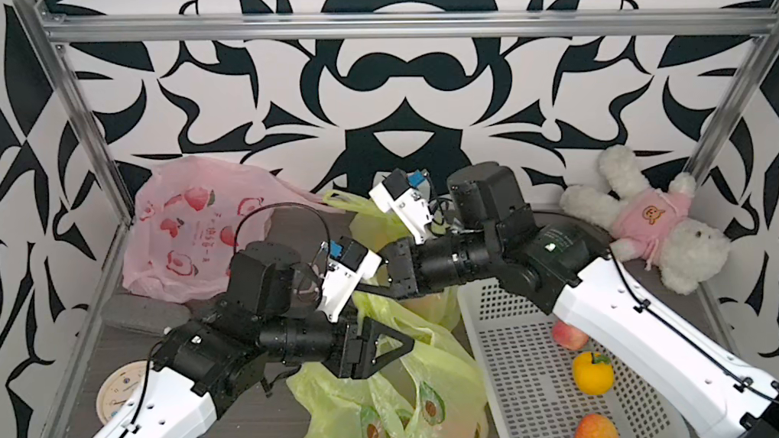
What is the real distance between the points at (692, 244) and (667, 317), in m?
0.639
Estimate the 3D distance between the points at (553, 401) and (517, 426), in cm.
7.7
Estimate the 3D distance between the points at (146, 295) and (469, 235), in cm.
68.2
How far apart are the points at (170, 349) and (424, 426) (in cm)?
32.9
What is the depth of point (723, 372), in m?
0.469
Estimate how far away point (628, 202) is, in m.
1.137
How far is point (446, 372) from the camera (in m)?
0.734
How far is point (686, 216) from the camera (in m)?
1.104
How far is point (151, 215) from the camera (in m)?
1.085
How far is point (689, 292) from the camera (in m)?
1.076
